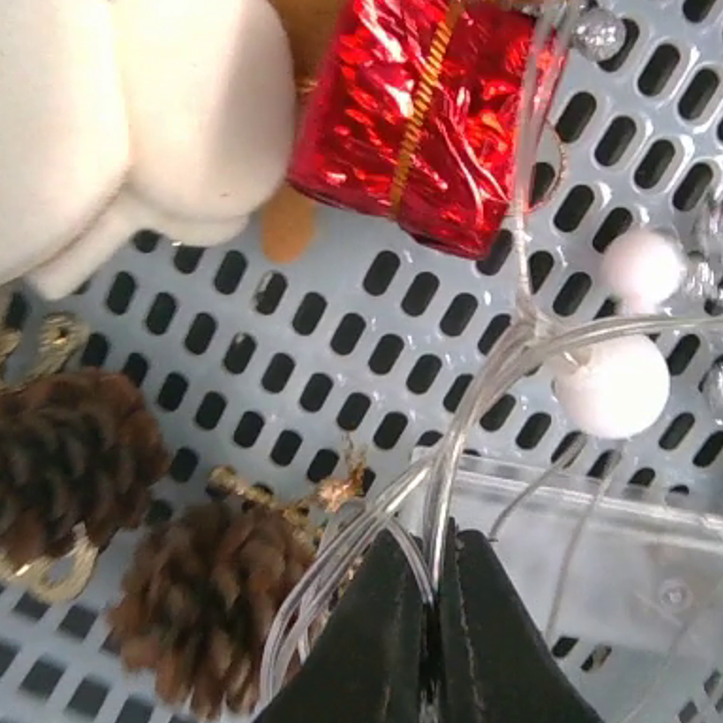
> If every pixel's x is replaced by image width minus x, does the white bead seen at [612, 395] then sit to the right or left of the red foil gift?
Left.
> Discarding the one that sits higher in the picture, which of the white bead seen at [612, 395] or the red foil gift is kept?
The white bead.
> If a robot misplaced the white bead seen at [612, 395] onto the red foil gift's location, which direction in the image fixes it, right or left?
Right.
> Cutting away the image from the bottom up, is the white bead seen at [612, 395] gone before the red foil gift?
Yes.
